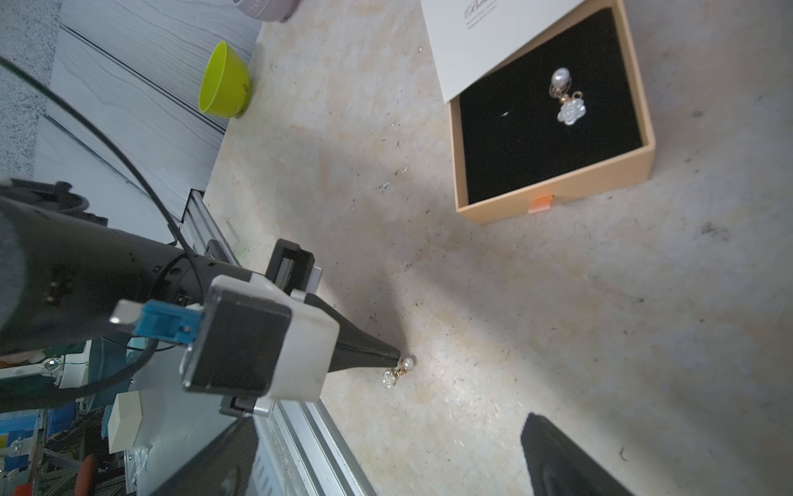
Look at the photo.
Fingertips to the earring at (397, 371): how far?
12.2 cm.

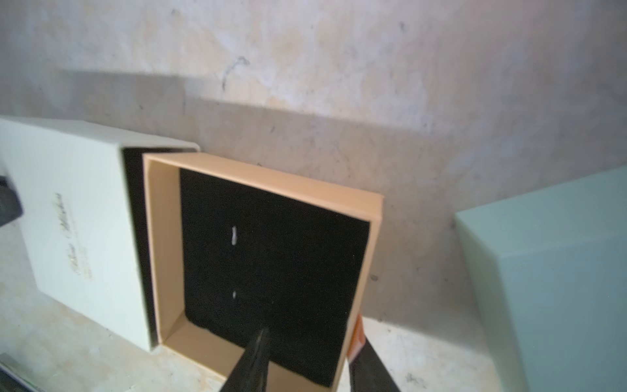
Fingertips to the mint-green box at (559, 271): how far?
8.1 cm.

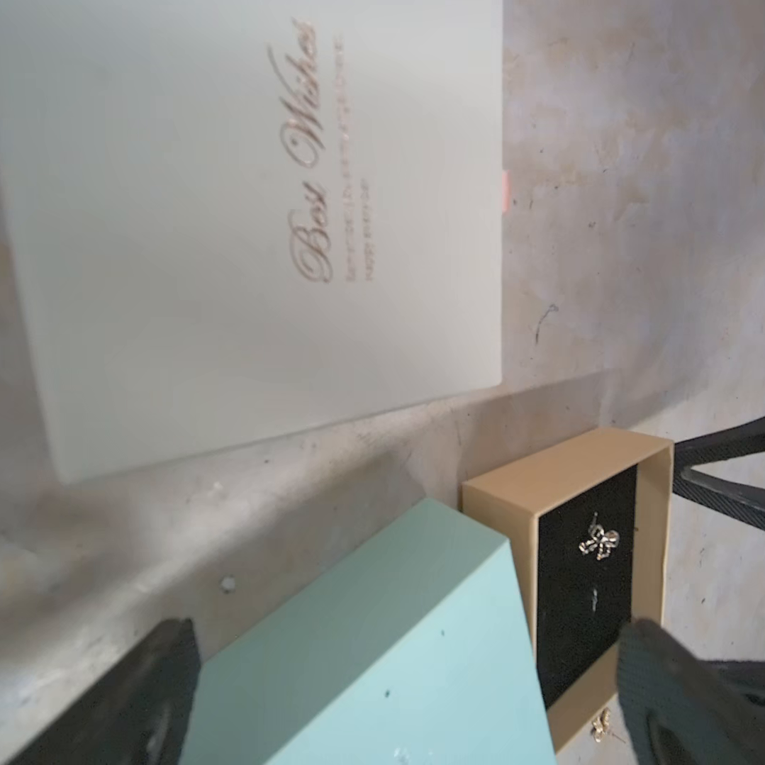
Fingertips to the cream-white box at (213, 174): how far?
8.6 cm.

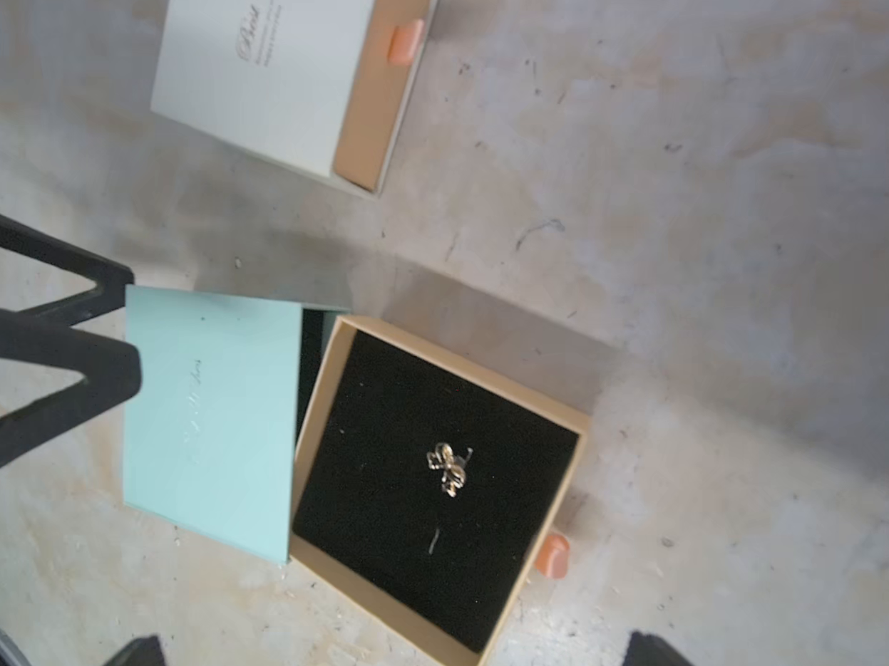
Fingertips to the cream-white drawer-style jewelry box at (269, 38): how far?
18.1 cm.

